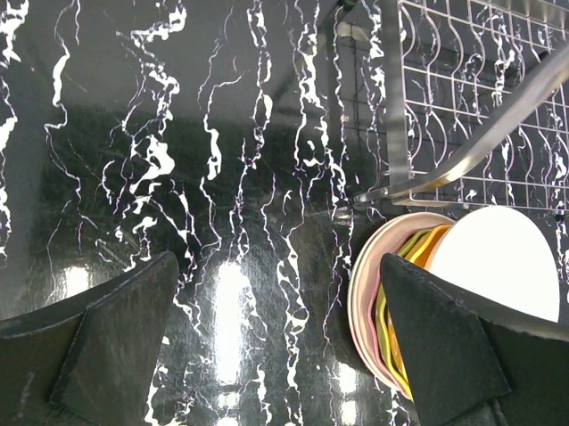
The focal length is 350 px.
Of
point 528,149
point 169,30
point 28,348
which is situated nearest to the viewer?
point 28,348

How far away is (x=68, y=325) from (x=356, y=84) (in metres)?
0.421

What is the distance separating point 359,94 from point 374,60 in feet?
0.184

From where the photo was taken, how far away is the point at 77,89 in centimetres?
31.6

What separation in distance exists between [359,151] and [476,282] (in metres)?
0.191

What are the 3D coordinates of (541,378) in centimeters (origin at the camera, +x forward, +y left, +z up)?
(5.8, -4.4, -2.8)

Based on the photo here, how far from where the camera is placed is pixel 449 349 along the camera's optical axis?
0.291 ft

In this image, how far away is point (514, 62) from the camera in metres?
0.542

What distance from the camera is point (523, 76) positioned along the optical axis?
1.787ft

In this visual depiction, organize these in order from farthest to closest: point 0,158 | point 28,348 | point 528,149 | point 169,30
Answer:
1. point 528,149
2. point 169,30
3. point 0,158
4. point 28,348

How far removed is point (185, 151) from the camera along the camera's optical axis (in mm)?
344

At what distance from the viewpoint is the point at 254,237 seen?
358 millimetres

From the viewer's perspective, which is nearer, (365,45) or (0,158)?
(0,158)

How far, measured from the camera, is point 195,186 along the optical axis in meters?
0.343

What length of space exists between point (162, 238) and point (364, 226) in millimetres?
223

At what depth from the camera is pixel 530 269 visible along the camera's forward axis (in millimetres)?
364

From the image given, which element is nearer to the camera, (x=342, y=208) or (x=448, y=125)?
(x=342, y=208)

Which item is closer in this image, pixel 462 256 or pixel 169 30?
pixel 462 256

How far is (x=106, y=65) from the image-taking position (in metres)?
0.327

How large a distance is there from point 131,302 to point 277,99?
32.6cm

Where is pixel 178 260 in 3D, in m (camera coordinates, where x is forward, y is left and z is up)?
(0.329, 0.100, -0.045)

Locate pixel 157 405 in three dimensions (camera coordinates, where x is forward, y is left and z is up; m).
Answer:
(0.308, 0.114, -0.173)

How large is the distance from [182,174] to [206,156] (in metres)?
0.030
